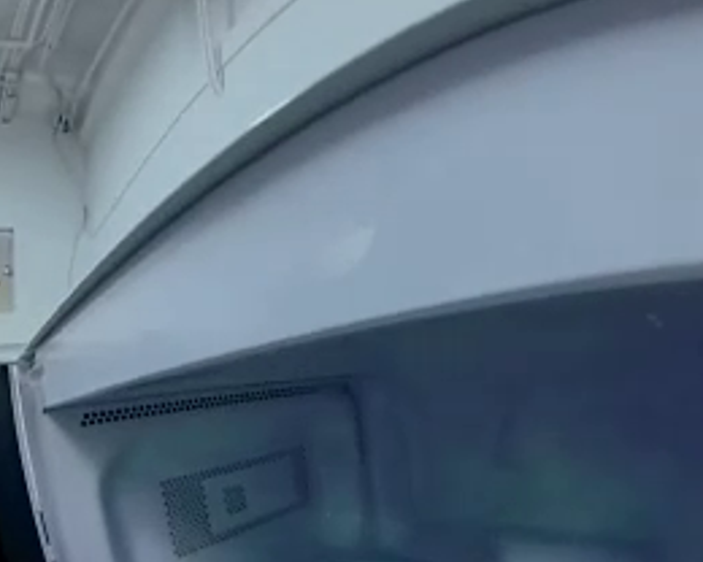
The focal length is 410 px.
Question: Now find how far the spot at pixel (104, 163) is from the spot at pixel (74, 382).
[A] 2.580 m
[B] 4.777 m
Answer: A

Question: Where along the depth axis is the spot at pixel (131, 106), counting from the camera?
[A] 1.357 m
[B] 2.010 m
Answer: B

Question: Who is nearer to the camera, the spot at pixel (193, 203) or the spot at pixel (104, 163)?
[A] the spot at pixel (193, 203)
[B] the spot at pixel (104, 163)
Answer: A

